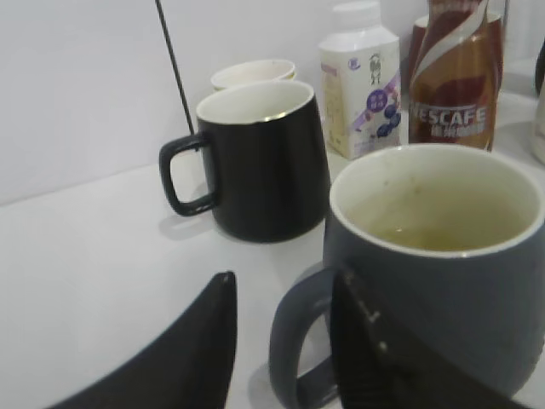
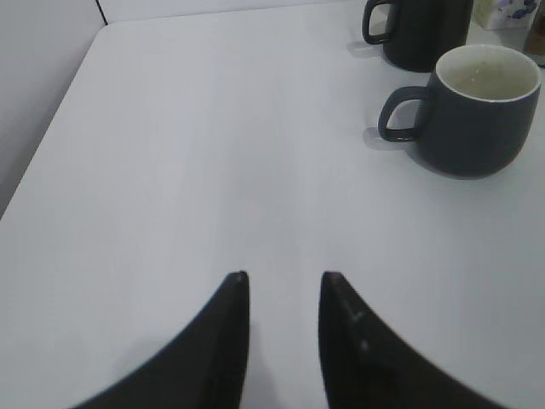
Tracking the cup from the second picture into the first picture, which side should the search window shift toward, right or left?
Left.
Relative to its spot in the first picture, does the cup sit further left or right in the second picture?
Right.
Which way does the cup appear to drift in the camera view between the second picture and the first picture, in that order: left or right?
Left.
